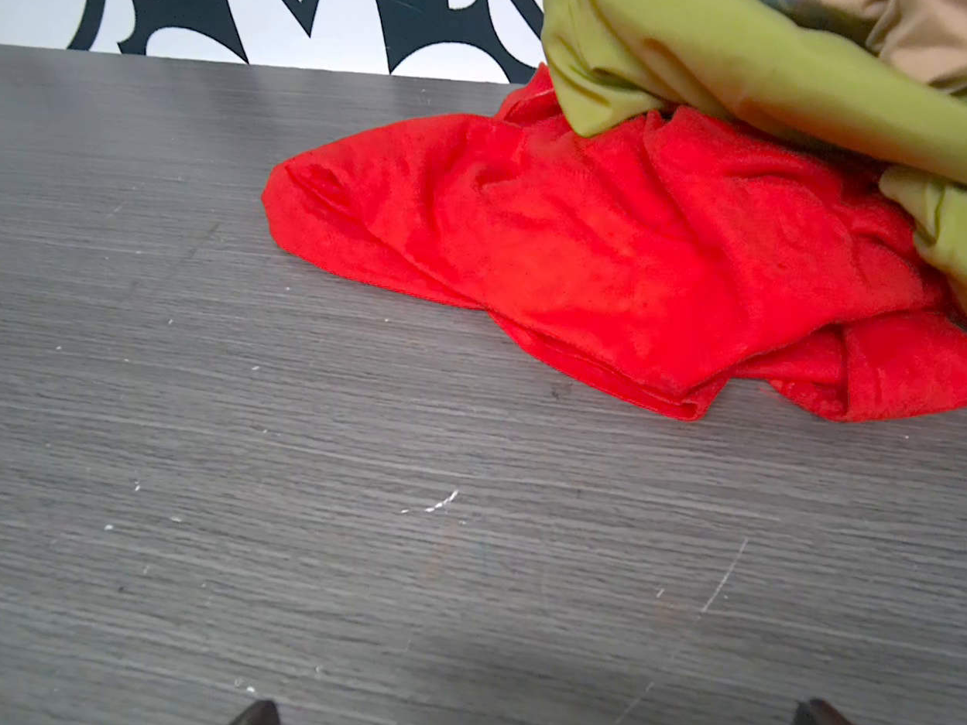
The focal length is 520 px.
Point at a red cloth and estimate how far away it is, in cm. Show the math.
Pixel: (680, 257)
Edge pixels: (600, 388), (689, 108)
Size in the image = sqrt((689 - 600)^2 + (388 - 108)^2) = 294 px
Physical size: about 11.2 cm
Distance = focal length * physical size / size in the image = 520 * 11.2 / 294 = 19.8 cm
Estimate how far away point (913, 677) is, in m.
0.14
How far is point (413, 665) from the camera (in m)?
0.14
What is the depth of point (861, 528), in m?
0.17
